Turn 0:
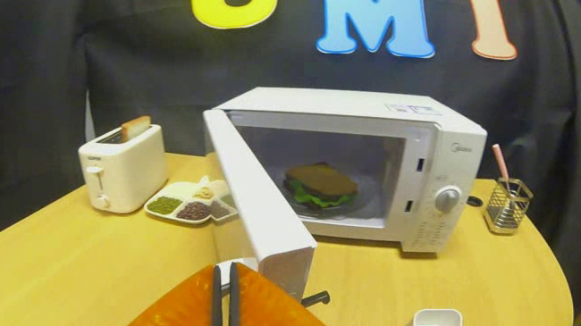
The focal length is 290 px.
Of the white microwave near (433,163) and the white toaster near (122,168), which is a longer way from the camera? white toaster
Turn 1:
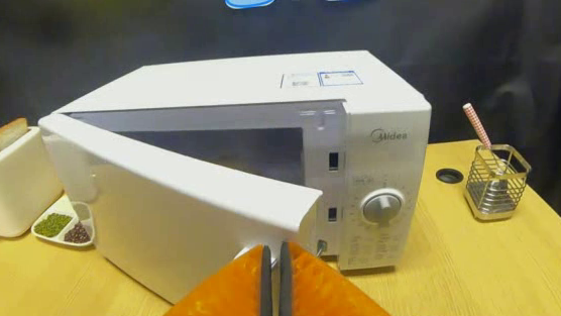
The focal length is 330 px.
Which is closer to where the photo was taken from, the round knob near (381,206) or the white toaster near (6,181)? round knob
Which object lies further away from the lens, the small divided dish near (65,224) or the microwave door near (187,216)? small divided dish
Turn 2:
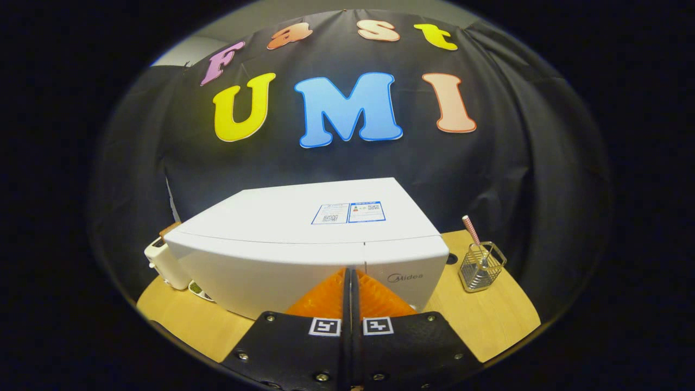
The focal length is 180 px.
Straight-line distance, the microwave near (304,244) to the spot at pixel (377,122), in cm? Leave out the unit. 49.9
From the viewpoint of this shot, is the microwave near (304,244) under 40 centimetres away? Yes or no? yes
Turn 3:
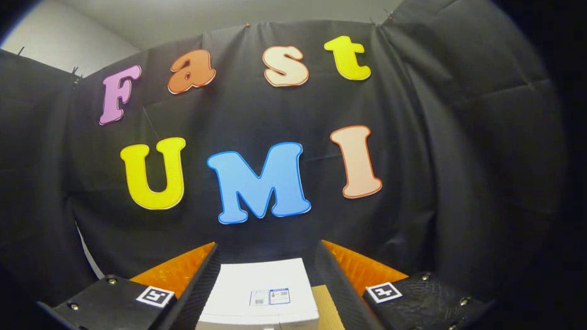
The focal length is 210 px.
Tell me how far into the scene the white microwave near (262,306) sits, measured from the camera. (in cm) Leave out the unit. 32.3
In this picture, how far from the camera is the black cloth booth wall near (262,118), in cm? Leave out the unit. 71.2
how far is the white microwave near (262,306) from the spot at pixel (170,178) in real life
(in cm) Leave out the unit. 58.5
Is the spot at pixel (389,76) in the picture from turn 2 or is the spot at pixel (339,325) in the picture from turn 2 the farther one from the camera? spot at pixel (389,76) in the picture from turn 2
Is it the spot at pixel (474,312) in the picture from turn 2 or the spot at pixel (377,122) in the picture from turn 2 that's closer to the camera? spot at pixel (474,312) in the picture from turn 2
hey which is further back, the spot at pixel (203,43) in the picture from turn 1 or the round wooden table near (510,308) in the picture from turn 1 spot at pixel (203,43) in the picture from turn 1
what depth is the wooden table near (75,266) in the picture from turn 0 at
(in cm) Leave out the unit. 35.5
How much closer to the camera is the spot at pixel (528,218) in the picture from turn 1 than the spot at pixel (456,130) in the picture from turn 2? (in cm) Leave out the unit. 8.1
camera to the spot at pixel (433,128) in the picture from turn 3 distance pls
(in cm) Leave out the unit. 65.0
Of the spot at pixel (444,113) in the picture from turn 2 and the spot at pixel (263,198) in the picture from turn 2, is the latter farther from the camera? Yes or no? no
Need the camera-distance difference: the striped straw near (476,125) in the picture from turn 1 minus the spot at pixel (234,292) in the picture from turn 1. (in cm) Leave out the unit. 36.1
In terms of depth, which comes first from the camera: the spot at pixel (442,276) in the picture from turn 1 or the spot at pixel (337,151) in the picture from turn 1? spot at pixel (337,151) in the picture from turn 1
